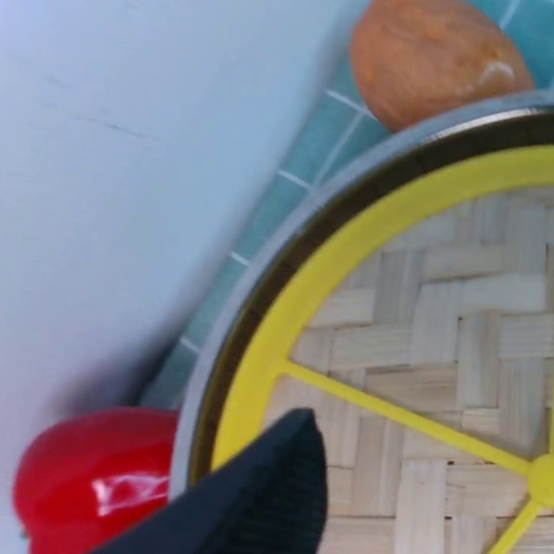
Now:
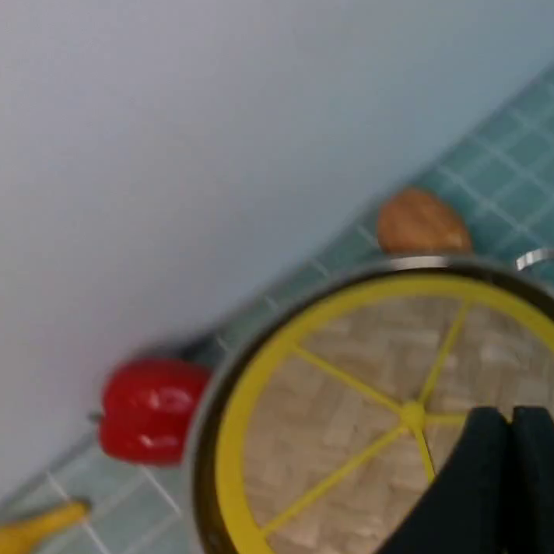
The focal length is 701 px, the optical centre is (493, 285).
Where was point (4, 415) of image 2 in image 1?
out of view
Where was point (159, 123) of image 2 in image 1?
out of view
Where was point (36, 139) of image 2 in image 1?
out of view
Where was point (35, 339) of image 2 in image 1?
out of view
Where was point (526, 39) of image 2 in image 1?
out of view
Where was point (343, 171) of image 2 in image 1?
out of view
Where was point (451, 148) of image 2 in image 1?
out of view
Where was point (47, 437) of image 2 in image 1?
out of view
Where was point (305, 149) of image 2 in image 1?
out of view
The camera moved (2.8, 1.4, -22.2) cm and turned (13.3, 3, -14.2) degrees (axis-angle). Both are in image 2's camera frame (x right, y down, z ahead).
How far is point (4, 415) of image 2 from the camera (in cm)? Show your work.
Same point in image 1: out of view, so can't triangulate
Depth by eye: about 39.6 cm
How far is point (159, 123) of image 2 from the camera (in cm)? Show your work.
Same point in image 1: out of view, so can't triangulate
Depth by eye: about 35.2 cm
